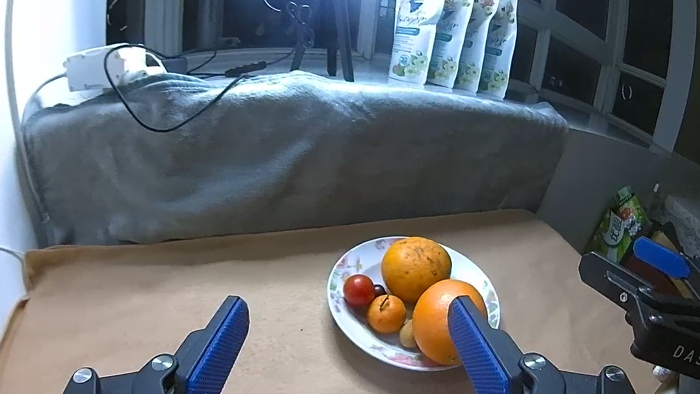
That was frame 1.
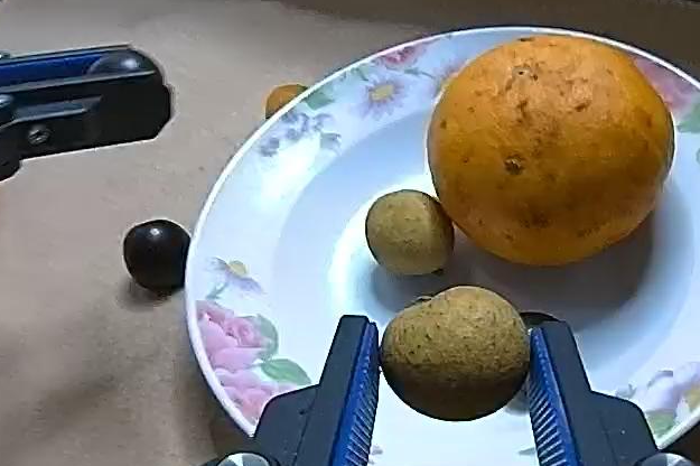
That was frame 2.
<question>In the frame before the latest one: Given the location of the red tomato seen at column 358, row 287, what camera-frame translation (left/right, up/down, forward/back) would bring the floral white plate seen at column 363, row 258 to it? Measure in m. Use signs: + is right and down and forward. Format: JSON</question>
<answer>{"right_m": -0.008, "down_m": 0.019, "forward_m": -0.060}</answer>
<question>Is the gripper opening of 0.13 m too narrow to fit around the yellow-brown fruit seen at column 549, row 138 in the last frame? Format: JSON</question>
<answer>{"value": false}</answer>
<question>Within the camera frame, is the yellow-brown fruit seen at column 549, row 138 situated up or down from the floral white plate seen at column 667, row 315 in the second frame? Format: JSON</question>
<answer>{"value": "up"}</answer>
